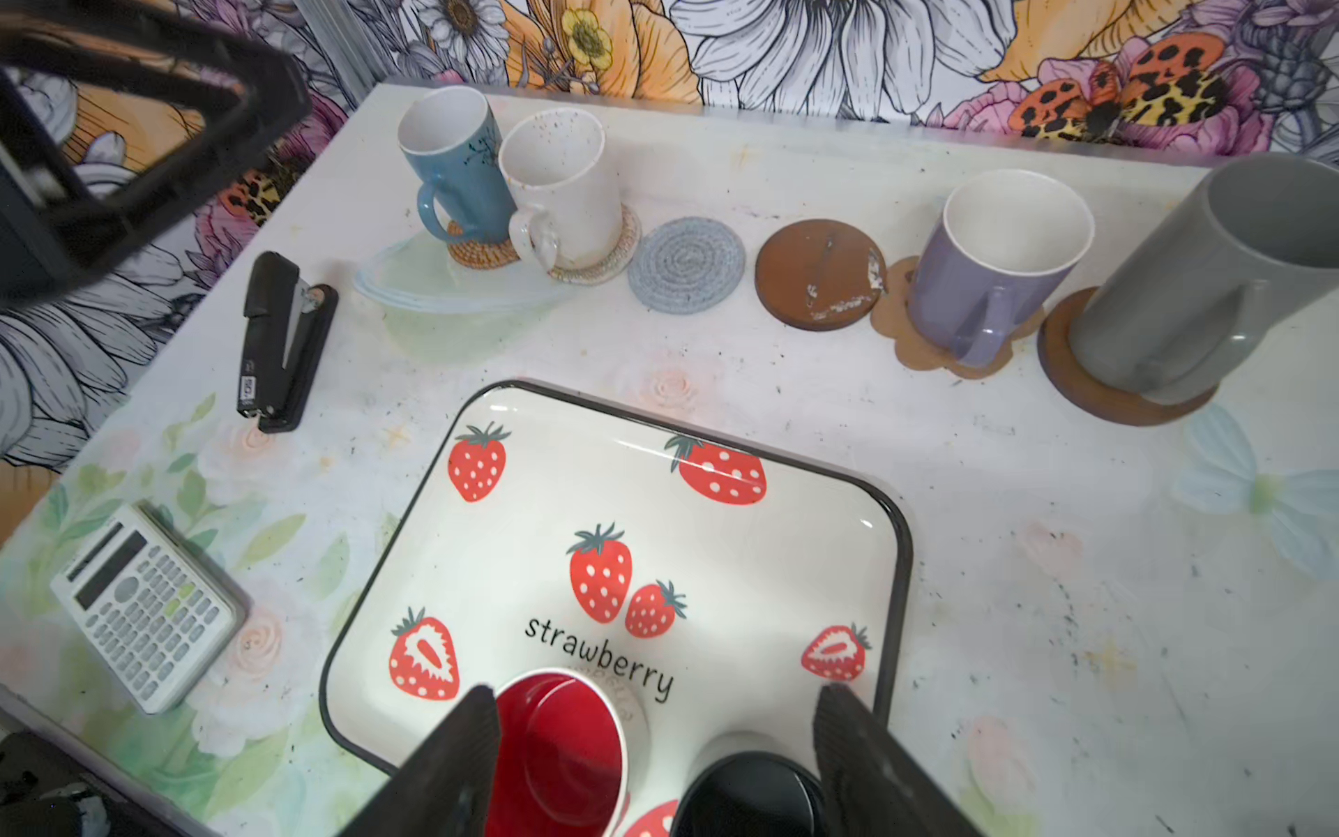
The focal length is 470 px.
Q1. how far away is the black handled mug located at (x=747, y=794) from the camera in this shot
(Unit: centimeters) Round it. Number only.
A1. 27

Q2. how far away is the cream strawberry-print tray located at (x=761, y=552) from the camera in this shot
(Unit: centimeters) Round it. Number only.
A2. 33

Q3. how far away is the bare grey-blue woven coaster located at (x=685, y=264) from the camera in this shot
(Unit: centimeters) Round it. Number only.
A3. 44

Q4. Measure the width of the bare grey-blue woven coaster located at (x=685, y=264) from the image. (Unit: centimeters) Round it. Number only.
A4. 11

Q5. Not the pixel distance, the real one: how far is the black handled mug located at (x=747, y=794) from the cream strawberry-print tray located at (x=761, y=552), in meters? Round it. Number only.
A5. 0.13

